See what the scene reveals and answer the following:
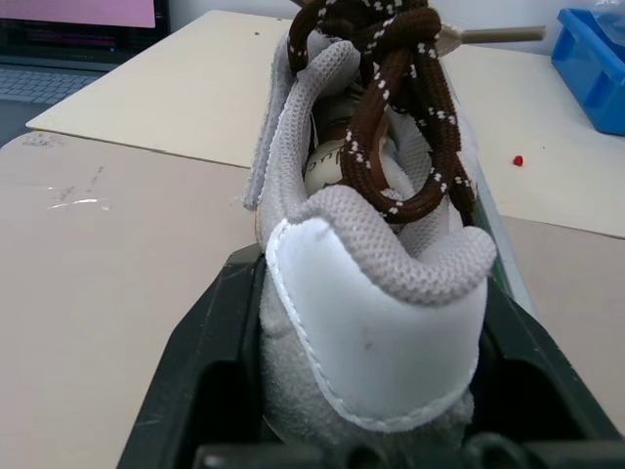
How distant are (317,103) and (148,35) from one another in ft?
2.027

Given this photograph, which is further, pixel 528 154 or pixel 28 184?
pixel 528 154

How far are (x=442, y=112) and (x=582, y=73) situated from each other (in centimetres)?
46.7

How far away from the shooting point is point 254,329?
0.061 meters

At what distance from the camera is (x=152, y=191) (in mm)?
263

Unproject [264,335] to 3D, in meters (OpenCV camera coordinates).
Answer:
(-0.008, 0.016, 0.062)

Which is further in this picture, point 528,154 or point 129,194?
point 528,154

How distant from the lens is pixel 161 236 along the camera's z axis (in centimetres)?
23.1

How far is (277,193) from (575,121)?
0.438m

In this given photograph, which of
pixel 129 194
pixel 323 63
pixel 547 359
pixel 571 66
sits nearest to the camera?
pixel 547 359

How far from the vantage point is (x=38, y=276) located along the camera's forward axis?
0.658 feet

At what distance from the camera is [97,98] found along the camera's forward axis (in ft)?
1.183

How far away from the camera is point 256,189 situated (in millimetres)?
94

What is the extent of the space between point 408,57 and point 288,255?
1.73 inches

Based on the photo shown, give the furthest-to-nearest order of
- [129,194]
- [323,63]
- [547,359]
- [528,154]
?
[528,154] > [129,194] > [323,63] > [547,359]

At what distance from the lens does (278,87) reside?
90 mm

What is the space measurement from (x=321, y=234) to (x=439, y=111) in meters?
0.036

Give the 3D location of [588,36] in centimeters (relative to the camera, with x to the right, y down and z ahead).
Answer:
(29.9, -21.4, 41.0)

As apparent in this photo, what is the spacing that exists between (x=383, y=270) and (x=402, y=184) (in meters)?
0.030

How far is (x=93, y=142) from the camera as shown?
0.304 metres

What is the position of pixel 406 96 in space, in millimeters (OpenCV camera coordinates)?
(19, -28, 77)

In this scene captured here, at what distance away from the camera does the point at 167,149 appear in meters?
0.304

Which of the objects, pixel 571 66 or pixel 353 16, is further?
pixel 571 66
